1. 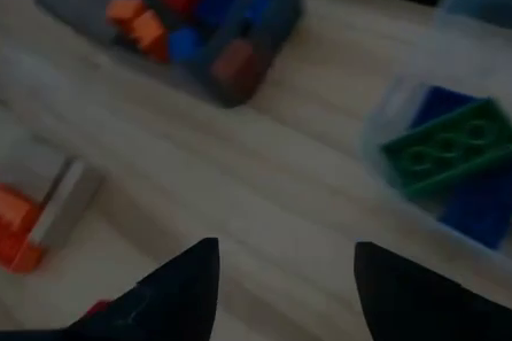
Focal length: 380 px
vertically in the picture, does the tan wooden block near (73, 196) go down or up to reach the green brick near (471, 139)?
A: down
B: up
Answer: B
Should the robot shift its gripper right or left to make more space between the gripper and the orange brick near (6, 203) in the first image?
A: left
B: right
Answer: B
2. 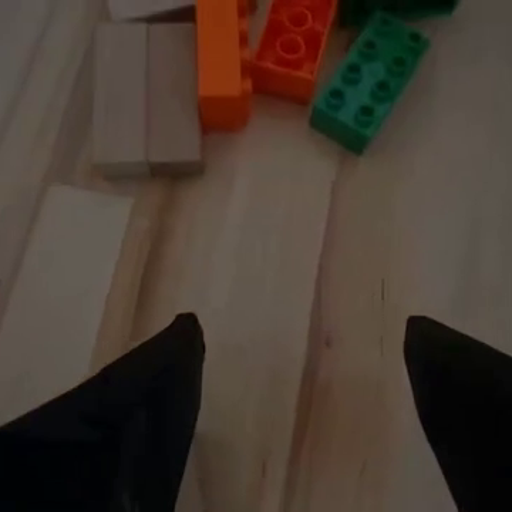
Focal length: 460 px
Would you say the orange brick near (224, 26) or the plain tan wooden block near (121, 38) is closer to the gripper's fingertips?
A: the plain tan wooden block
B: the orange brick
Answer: B
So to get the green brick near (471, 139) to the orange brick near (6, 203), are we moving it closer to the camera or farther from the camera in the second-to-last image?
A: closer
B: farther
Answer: B
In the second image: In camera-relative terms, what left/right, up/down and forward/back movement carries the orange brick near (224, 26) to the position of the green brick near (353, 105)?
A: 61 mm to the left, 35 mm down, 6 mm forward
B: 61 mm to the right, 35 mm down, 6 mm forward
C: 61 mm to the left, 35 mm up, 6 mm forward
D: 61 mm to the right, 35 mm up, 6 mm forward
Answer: B
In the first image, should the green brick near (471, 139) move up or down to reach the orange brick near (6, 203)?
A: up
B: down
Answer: B
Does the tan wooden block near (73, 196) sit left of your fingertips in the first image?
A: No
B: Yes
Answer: B
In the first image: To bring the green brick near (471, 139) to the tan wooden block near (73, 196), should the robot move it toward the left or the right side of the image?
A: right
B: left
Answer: B
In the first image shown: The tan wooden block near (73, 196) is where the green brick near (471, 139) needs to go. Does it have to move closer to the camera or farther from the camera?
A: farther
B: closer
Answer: A
